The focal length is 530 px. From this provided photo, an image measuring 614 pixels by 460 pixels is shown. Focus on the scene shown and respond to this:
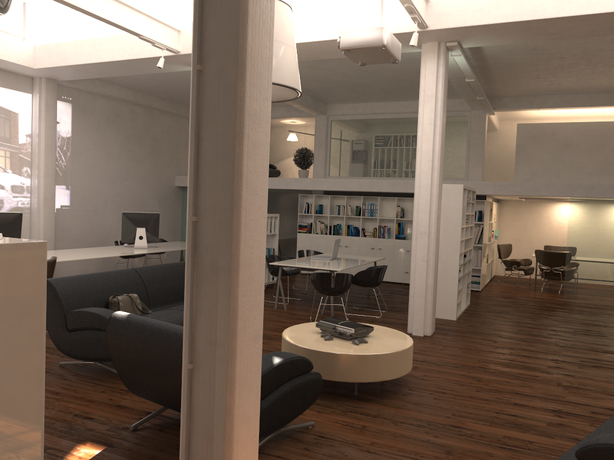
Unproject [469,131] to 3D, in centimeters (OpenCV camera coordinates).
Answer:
(458, -278, 1501)

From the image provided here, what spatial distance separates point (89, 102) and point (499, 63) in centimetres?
1056

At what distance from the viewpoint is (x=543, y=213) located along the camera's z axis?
700 inches

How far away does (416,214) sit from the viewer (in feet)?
30.1

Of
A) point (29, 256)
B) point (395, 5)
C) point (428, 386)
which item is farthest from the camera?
point (395, 5)

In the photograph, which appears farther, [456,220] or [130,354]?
[456,220]

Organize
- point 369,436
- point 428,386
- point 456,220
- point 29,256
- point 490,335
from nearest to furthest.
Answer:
point 29,256 → point 369,436 → point 428,386 → point 490,335 → point 456,220

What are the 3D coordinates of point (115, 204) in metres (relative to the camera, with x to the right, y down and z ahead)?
(-5.63, -0.75, 15.64)

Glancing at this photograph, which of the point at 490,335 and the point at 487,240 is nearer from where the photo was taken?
the point at 490,335

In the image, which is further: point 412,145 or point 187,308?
point 412,145

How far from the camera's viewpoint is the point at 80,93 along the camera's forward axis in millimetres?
14272

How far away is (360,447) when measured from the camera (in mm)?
4819

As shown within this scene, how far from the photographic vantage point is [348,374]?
583 cm

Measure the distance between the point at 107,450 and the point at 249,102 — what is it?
3.27m

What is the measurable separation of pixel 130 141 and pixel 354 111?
685 centimetres

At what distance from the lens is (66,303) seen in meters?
6.59

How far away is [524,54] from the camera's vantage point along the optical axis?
10.6m

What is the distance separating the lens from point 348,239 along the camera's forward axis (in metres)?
16.0

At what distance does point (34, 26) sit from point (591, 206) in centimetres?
1439

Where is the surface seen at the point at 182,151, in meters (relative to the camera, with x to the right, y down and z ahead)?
(-4.29, -2.72, 18.34)

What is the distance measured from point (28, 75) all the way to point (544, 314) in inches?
517

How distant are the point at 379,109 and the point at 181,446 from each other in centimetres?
1377

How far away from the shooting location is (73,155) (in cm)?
1417
